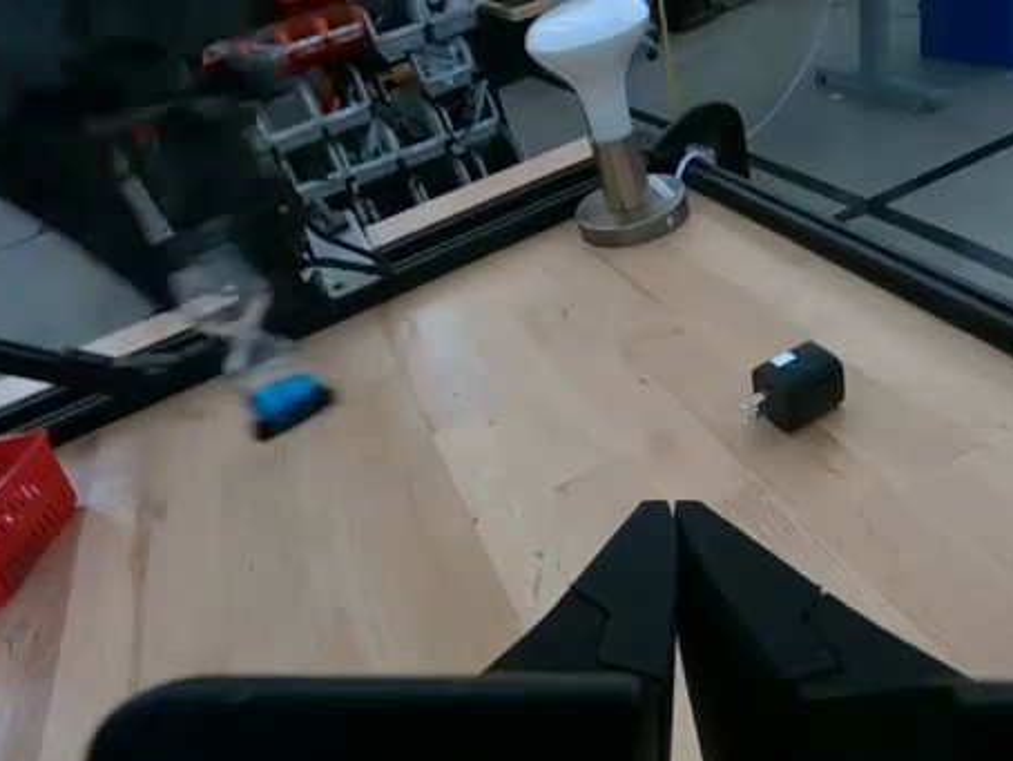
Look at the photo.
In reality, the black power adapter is 5.3 cm wide.
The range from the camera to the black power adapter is 37.6 cm.
